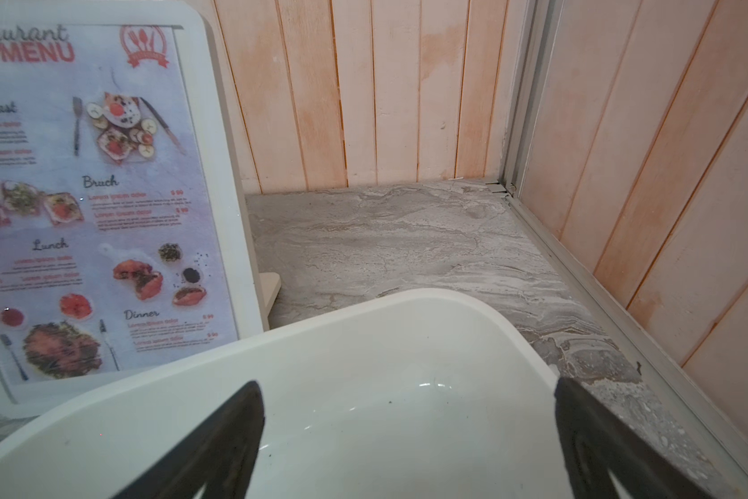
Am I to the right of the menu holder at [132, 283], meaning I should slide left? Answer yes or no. Yes
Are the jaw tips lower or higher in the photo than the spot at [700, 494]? Higher
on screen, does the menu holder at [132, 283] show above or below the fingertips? Above
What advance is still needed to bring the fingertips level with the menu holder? Approx. 8.8 centimetres
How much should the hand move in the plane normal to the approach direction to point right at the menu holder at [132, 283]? Left 17.5 centimetres, then down 2.5 centimetres
